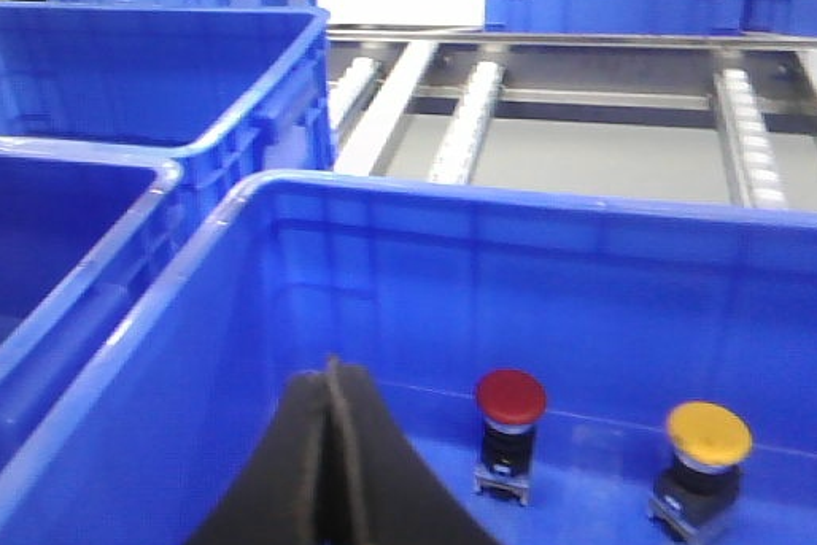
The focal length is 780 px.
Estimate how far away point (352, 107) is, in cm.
101.8
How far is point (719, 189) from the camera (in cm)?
85.1
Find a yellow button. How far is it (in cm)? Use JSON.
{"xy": [708, 432], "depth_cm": 39.8}
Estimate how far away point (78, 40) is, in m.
0.875
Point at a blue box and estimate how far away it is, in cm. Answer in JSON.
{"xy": [2, 248], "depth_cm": 60.3}
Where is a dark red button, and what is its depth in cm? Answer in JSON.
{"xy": [511, 396], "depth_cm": 43.1}
